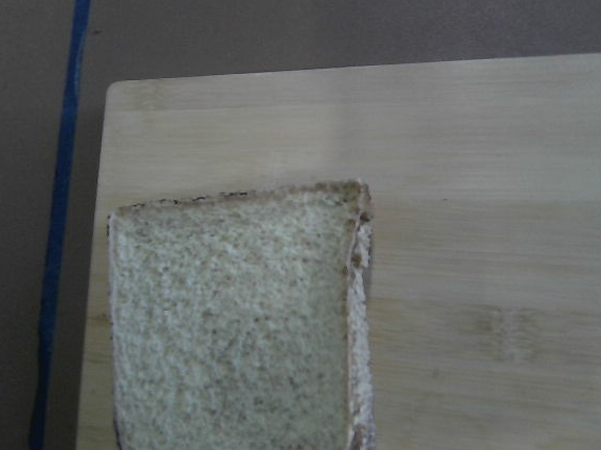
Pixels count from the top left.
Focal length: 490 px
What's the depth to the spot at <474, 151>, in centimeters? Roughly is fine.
Its depth is about 19 cm.

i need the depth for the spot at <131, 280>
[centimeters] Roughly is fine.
About 18 cm.

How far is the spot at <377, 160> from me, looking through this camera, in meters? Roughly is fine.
That's 0.20 m.

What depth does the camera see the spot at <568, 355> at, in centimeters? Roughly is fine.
17 cm from the camera.

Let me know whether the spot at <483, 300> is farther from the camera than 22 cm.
Nope

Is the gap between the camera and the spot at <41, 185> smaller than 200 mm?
Nope

